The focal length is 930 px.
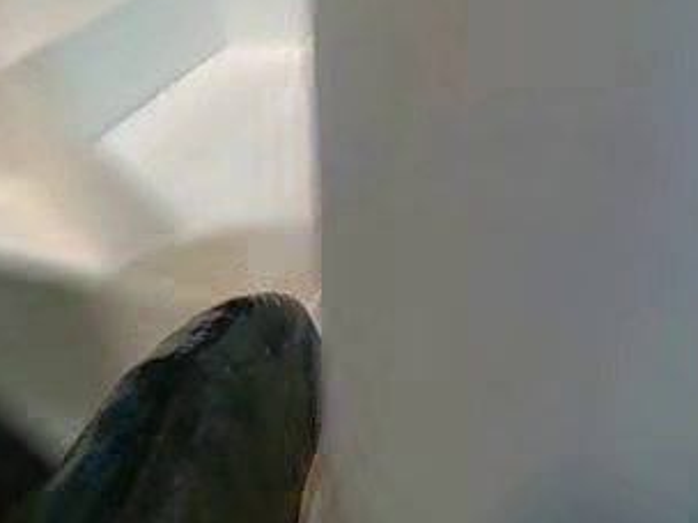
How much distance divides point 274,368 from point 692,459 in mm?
37

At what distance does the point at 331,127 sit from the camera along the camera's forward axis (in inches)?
2.42

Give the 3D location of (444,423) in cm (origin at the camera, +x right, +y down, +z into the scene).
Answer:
(0.7, 1.1, 6.3)

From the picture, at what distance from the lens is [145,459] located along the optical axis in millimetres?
69

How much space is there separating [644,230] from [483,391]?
0.015m

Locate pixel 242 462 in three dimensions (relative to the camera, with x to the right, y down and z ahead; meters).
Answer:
(-0.008, 0.016, 0.075)

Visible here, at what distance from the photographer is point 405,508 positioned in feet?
0.226

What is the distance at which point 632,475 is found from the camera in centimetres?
6.3

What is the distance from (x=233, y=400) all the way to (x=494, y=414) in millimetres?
25

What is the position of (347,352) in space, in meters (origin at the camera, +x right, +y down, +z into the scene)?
(0.000, 0.006, 0.067)

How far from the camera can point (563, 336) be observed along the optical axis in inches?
2.28

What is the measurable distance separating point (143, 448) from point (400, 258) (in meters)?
0.025

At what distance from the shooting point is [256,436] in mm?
78

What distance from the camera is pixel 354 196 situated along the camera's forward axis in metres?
0.061

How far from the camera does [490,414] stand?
0.203ft

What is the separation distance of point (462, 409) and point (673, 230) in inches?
0.74

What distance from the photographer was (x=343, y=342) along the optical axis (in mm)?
68
